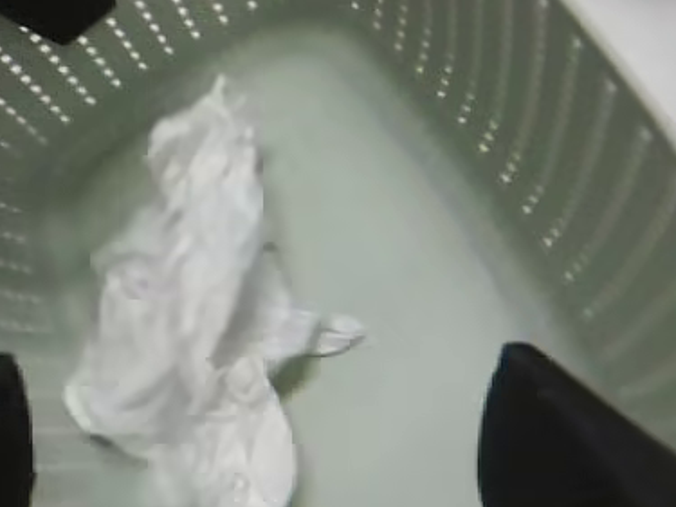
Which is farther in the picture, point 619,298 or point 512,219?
point 512,219

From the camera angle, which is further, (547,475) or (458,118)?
(458,118)

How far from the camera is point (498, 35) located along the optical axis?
0.891 ft

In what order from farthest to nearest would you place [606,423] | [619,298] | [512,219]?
[512,219] → [619,298] → [606,423]

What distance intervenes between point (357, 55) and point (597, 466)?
294 millimetres

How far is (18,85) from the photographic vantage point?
1.061 ft

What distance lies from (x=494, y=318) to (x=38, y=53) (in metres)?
0.19

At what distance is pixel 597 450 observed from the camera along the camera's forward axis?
0.09 meters

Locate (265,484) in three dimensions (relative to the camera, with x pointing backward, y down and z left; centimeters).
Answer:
(-29.7, 7.7, 2.4)

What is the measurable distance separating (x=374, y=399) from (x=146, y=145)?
13.9 cm

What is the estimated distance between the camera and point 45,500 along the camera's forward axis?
0.914ft

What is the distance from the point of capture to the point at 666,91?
35.1 cm

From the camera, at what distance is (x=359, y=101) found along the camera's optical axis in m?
0.36

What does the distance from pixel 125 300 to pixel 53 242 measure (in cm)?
4.7

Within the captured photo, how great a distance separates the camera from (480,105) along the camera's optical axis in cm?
30.5

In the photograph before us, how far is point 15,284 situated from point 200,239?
7.0cm

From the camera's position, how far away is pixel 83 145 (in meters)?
0.35

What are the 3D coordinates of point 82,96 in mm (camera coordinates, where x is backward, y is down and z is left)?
(-343, -62, 101)

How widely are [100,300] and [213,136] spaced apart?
0.08 meters

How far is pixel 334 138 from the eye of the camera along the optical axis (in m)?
0.35

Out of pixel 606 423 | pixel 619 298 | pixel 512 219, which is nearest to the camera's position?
pixel 606 423

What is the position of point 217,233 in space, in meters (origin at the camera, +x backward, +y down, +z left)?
(-0.329, -0.007, 0.045)

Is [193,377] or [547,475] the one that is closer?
[547,475]
